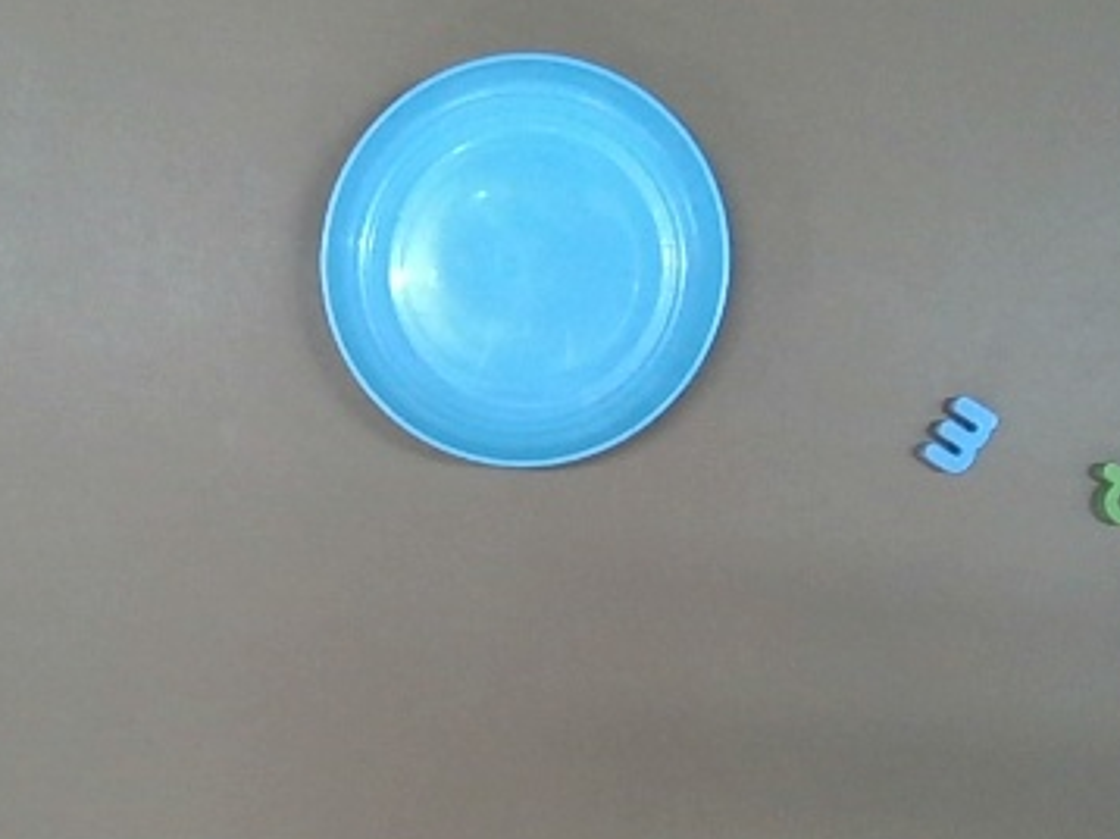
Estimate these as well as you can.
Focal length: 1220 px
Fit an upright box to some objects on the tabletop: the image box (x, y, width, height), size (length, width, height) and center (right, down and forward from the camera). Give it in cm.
1. blue plate: [322, 53, 407, 413]; [19.5, 19.3, 2.1]; [-1.8, -7.6, 61.7] cm

